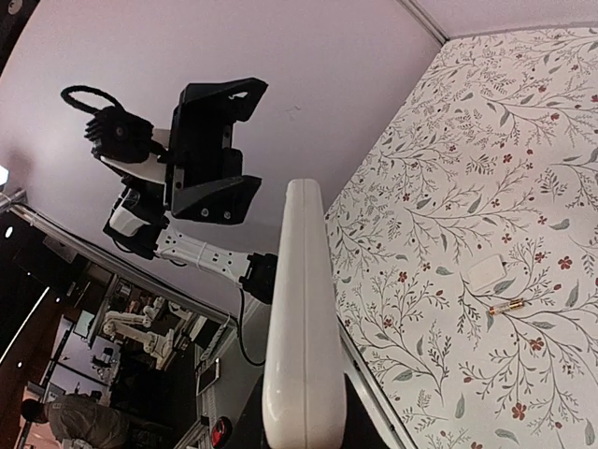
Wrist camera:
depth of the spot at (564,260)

The z-distance from the camera to the spot at (564,260) is 272 millimeters.

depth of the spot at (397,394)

The z-distance from the camera to the spot at (397,394) is 374 millimeters.

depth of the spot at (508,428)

The z-distance from the camera to the spot at (508,428) is 233 millimeters.

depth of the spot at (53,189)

The z-distance from the camera to the spot at (53,189) is 643 millimeters.

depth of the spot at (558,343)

The z-distance from the camera to the spot at (558,343) is 238 millimeters.

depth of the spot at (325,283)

The z-distance from the camera to the spot at (325,283) is 83 millimeters.

